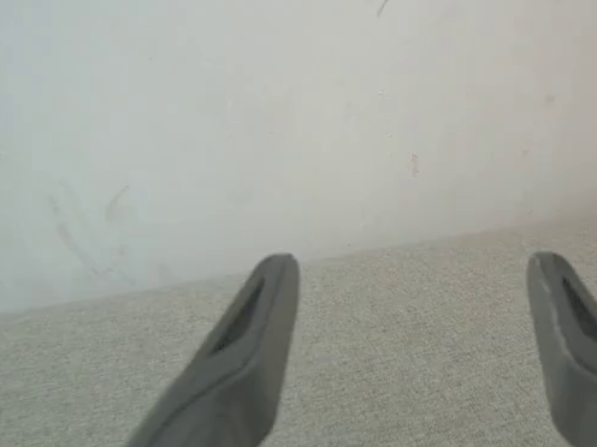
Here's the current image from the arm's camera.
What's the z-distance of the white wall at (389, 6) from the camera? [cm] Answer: The depth is 41.8 centimetres.
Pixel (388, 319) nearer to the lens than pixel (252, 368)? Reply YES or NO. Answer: NO
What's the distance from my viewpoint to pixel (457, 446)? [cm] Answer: 21.5 centimetres, roughly.
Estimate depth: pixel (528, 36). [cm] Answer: 44.6 centimetres from the camera.
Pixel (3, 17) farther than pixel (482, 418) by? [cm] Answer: Roughly 16.6 centimetres farther from the camera.
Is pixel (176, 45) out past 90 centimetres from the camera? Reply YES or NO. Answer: NO
